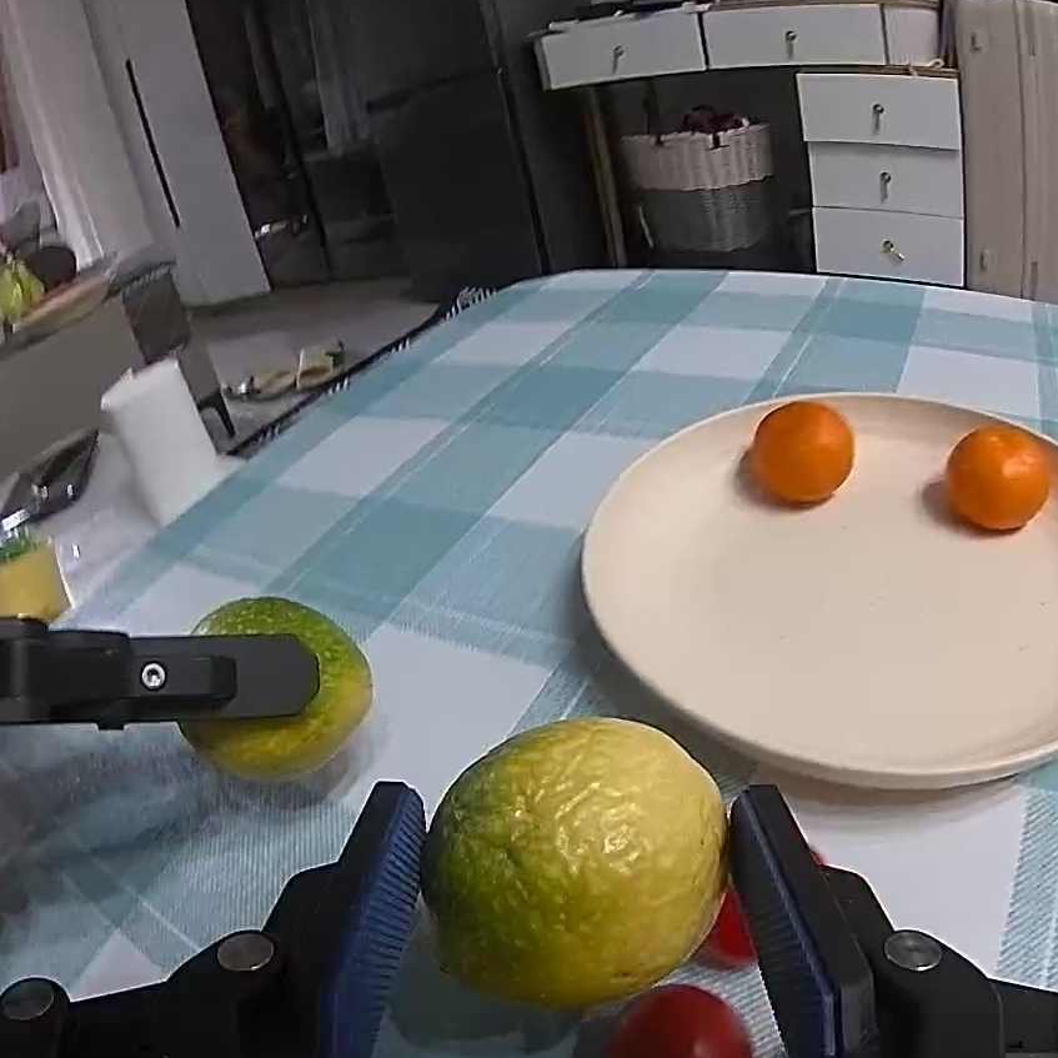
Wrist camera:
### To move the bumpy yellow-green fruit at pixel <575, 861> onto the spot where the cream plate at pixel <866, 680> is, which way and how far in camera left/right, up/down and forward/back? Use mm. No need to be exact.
right 80 millimeters, up 16 millimeters and forward 100 millimeters

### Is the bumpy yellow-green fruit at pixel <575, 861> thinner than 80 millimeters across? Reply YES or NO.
YES

